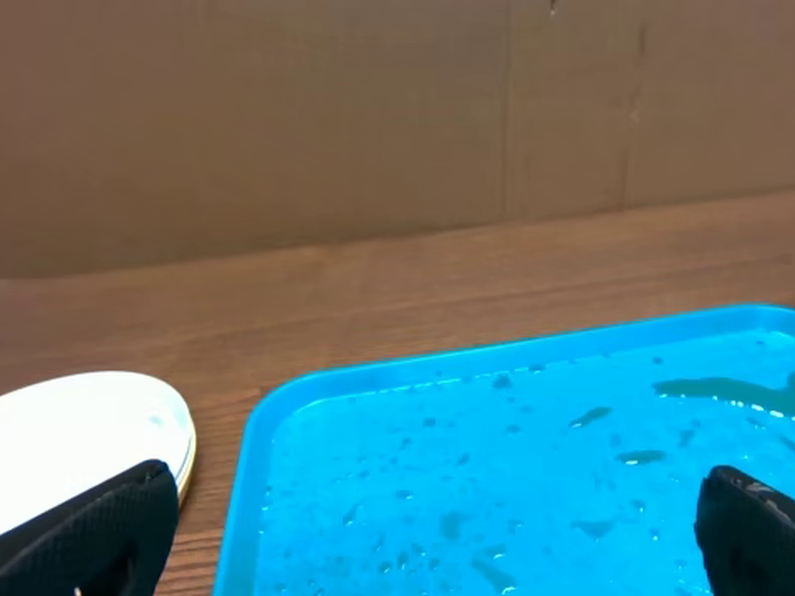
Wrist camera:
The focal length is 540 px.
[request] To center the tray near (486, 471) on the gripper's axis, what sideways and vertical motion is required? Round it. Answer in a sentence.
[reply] The gripper should go 0.03 m to the right and 0.15 m down.
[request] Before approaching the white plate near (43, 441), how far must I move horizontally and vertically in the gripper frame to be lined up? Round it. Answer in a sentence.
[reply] Move the gripper 0.25 m to the left and 0.16 m down.
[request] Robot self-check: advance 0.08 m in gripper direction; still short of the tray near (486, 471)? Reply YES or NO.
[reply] YES
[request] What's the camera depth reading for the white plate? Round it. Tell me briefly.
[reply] 0.34 m.
